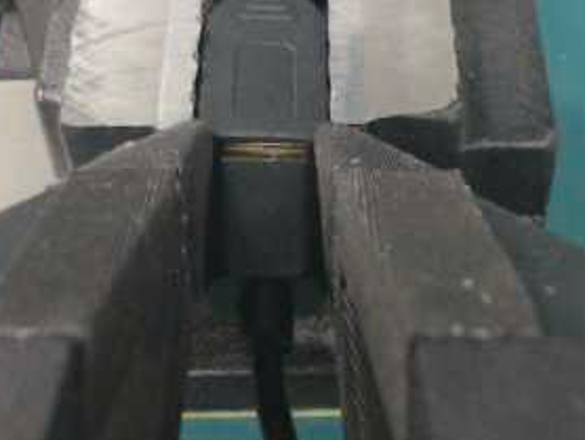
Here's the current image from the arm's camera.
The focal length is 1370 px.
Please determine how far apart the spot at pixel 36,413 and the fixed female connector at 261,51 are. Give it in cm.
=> 12.1 centimeters.
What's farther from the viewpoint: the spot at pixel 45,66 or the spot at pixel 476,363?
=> The spot at pixel 45,66.
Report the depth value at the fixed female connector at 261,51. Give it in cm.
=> 19.7 centimeters.
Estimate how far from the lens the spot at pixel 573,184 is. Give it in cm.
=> 25.9 centimeters.
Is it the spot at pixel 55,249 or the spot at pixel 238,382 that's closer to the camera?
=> The spot at pixel 55,249.
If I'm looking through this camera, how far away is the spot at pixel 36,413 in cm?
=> 8.3 centimeters.
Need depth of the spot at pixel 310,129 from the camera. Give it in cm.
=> 18.6 centimeters.
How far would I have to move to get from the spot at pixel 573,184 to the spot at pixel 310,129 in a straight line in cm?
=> 8.9 centimeters.
